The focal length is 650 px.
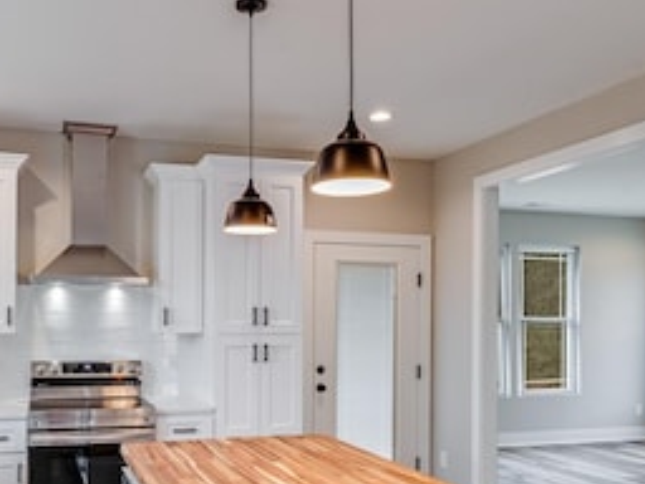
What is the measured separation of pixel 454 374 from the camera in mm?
5129

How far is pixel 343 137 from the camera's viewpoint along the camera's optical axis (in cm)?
233

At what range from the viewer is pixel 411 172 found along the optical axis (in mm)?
5593

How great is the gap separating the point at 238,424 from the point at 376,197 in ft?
7.11

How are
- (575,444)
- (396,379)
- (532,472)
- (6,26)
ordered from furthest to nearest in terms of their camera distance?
(575,444) → (532,472) → (396,379) → (6,26)

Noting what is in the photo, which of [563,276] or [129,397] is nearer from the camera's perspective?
[129,397]

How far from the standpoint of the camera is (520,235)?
8046 millimetres

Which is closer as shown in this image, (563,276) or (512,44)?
(512,44)

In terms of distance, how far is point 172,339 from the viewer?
4.56 meters

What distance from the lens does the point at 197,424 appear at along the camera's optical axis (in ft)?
13.3

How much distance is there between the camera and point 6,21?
2860 mm

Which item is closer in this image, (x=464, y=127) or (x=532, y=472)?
(x=464, y=127)

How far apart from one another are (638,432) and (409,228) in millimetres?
4916

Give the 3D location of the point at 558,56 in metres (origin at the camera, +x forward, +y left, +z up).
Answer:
(3.64, -1.13, 0.90)

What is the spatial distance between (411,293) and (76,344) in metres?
2.68

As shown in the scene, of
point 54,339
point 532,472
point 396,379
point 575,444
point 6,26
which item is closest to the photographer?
point 6,26

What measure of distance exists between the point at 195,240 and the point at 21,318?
4.33 ft

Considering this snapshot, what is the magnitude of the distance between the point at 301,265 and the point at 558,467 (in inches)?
151

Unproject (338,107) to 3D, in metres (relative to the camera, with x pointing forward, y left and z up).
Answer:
(4.23, -0.06, 0.81)

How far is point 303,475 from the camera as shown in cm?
220

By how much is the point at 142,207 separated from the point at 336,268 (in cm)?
160

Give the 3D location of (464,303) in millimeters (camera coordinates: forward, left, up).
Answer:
(5105, -1017, -500)

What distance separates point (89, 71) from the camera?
11.4 feet
